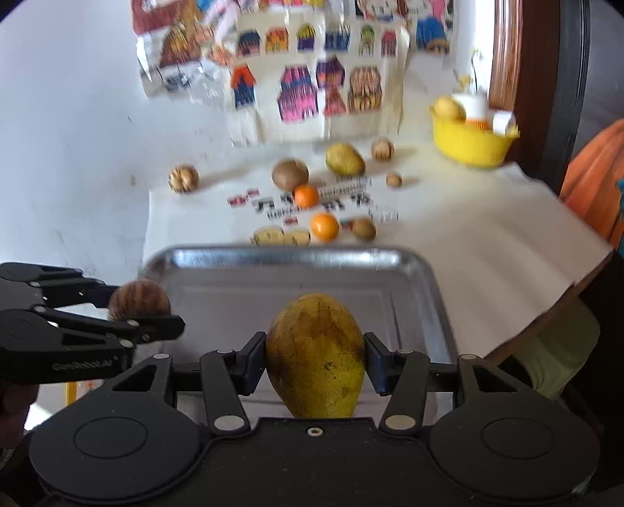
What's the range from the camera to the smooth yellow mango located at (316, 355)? Roughly 4.3 inches.
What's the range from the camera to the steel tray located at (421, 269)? Roughly 10.9 inches.
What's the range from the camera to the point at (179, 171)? Roughly 16.9 inches.
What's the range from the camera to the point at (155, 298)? Roughly 7.2 inches.
